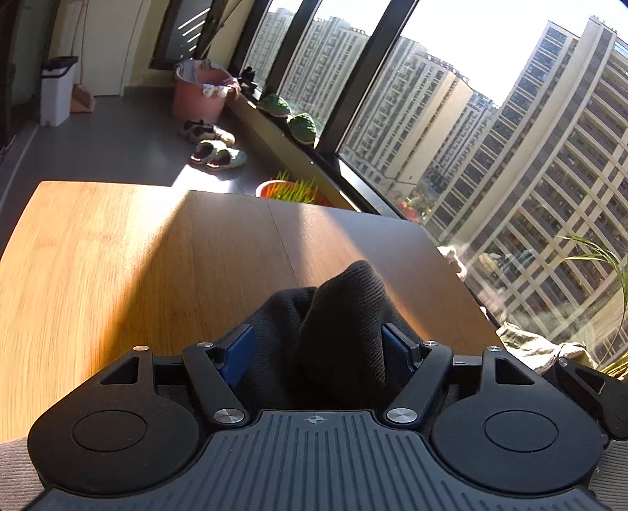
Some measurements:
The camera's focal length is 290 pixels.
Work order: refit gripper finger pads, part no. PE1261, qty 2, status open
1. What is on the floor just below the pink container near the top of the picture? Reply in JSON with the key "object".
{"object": "shoes"}
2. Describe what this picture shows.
A gripper holds a dark cloth at a wooden table in a sunlit room, with large windows looking out on tall buildings.
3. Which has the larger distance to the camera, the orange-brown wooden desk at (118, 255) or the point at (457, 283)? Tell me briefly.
Farther: the point at (457, 283)
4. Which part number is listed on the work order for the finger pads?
The part number listed is PE1261.
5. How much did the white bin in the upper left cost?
Can't tell from the photo.
